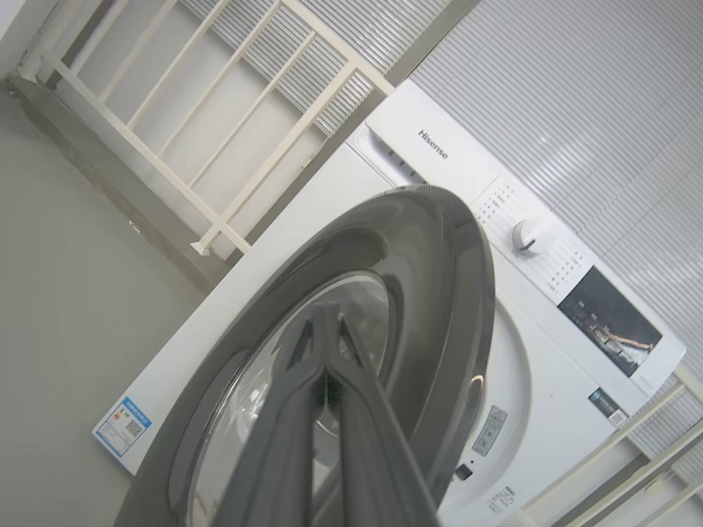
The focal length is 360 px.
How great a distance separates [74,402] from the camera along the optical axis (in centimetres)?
65.0

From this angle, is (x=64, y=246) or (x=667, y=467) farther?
(x=667, y=467)

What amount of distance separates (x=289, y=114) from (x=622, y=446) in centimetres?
194.0

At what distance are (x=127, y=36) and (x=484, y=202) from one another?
1.709m

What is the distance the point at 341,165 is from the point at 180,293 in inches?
40.13

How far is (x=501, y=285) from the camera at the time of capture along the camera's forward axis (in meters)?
0.535

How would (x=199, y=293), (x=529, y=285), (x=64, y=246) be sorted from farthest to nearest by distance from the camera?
1. (x=199, y=293)
2. (x=64, y=246)
3. (x=529, y=285)

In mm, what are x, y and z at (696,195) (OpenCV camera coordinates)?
(1329, -265, 1432)

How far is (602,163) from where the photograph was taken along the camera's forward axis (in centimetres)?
144.8

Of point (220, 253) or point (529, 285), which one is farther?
point (220, 253)

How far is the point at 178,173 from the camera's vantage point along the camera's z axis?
1476 mm

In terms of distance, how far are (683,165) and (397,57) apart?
117.5 centimetres

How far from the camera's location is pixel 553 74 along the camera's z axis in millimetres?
1429

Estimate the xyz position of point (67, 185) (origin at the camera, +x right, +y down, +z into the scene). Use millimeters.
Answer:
(-1094, -304, 1296)

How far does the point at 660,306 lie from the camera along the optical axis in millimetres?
1465

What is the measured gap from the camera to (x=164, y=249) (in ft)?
4.485

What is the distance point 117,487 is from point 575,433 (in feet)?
2.561

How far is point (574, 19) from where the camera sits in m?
1.409

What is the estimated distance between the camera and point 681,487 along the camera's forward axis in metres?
1.434

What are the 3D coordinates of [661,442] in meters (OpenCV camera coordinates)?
(1.240, 0.715, 1.425)

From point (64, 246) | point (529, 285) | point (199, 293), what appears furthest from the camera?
point (199, 293)

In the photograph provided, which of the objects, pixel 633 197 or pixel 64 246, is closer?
pixel 64 246

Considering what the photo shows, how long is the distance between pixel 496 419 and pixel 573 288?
9.23 inches
